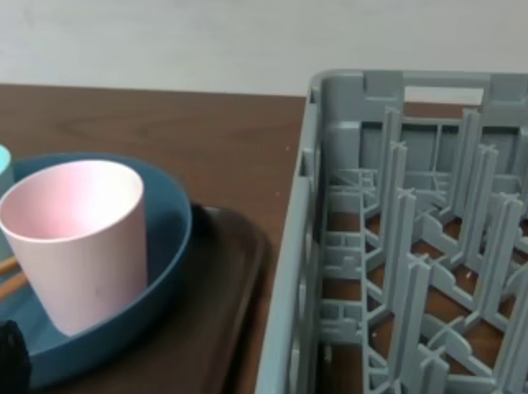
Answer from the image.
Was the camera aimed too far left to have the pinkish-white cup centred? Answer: No
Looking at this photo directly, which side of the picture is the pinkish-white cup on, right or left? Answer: Left
